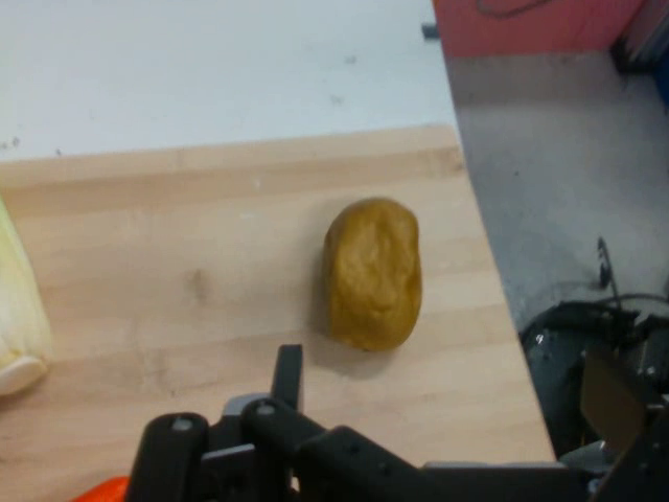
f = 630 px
Query: What gripper opening do I need for the potato? No need to be exact. Reply in plain English.
Result: The estimated width of the potato is 6 cm.
Query: Who's farther from the camera here, the board or the celery? Reply in plain English.
Result: Measured from the camera, the farther of the board and the celery is the board.
Query: Measure longest side of the potato. No need to be exact. Reply in plain English.
Result: Along its longest axis, the potato measures 9 cm.
Query: What's the depth of the potato in this frame? No need to be exact. Reply in plain English.
Result: As far as I can tell, the potato is 35 cm from the camera.
